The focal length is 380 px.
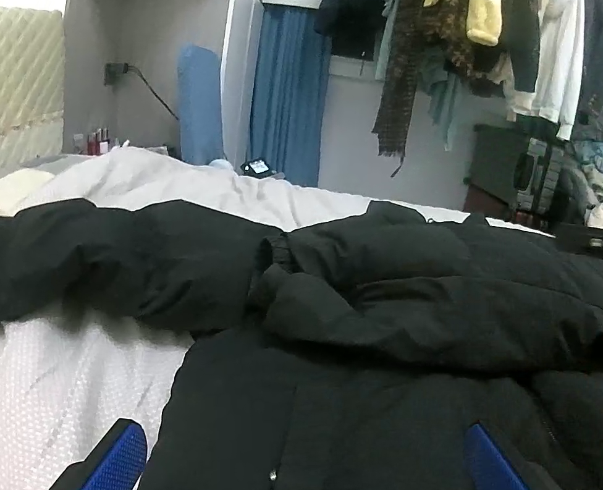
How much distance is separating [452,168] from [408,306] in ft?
7.516

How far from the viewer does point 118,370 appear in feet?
0.949

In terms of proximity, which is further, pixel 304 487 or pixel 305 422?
pixel 305 422

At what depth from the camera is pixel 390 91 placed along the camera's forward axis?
141.7 centimetres

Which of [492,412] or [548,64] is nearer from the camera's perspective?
[492,412]

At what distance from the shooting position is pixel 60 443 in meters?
0.195

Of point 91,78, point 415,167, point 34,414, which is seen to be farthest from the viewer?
point 415,167

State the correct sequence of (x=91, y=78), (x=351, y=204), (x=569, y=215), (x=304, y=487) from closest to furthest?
(x=304, y=487)
(x=351, y=204)
(x=91, y=78)
(x=569, y=215)

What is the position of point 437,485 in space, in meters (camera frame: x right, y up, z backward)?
(0.080, -0.136, -0.177)

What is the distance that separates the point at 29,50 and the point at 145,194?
0.615 m

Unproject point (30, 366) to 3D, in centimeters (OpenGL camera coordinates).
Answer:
(-22.5, -8.9, -24.4)

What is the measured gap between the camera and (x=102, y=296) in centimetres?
31.5

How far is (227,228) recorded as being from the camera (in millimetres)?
429

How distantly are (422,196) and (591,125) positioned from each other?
1.227m

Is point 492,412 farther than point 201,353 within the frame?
No

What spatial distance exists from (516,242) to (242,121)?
1.744 metres

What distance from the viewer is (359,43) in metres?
1.825

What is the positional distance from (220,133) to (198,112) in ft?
0.769

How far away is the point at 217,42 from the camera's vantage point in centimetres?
127.1

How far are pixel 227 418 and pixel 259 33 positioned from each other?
2.098m

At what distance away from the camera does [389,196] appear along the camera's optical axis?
2441 mm

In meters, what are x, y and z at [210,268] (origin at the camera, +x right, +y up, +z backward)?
(-0.085, -0.021, -0.351)

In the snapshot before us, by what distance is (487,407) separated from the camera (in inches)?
9.39
